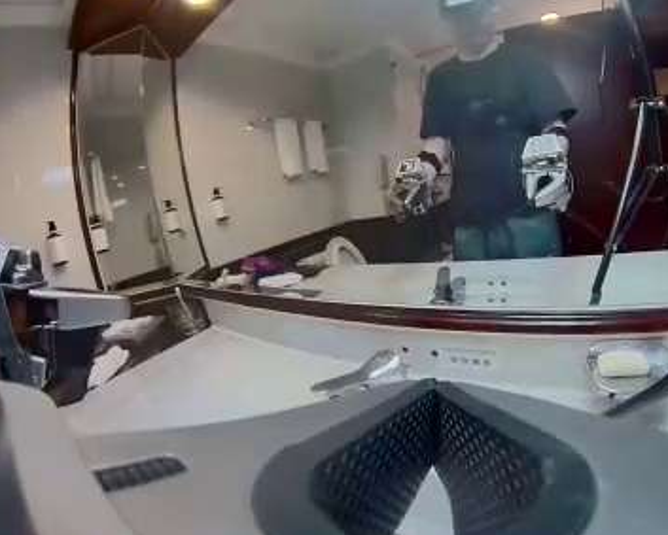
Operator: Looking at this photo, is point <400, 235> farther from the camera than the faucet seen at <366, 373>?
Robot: yes
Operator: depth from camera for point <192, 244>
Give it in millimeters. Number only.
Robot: 1517
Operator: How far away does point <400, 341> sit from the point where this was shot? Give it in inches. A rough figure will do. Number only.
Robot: 18
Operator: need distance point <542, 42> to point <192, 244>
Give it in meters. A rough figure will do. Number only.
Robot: 2.13
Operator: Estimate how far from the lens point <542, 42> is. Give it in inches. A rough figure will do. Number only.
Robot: 37
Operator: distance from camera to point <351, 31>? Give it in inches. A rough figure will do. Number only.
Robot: 63
